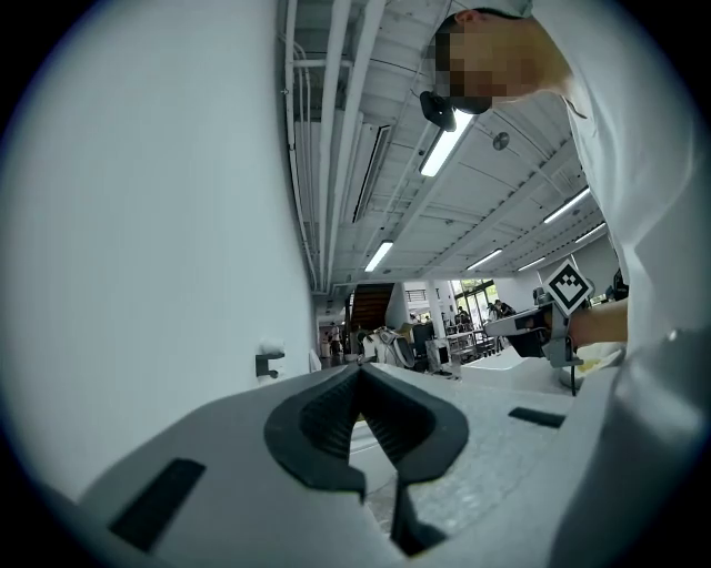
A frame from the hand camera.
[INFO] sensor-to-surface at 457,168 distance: 1.67 m
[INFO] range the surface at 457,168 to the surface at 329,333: 5.40 m
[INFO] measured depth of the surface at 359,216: 2.18 m
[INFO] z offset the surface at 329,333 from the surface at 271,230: 4.46 m
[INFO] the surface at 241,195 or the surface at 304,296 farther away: the surface at 304,296
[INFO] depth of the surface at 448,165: 1.49 m
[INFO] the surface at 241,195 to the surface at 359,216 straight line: 1.78 m
